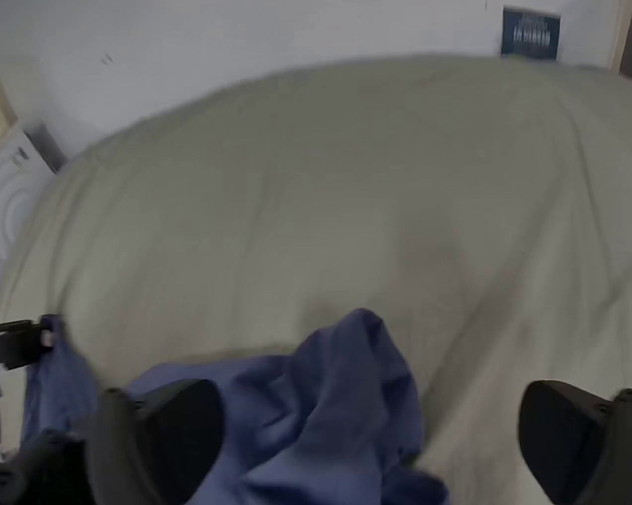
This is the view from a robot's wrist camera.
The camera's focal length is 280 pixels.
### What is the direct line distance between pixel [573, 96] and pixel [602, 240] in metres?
The distance is about 0.266 metres.

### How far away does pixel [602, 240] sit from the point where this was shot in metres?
It's roughly 0.138 metres from the lens.

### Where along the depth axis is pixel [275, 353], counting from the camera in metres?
Roughly 0.180 metres.

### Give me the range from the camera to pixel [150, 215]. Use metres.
I'd estimate 0.319 metres.

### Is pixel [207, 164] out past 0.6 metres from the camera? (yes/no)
No.

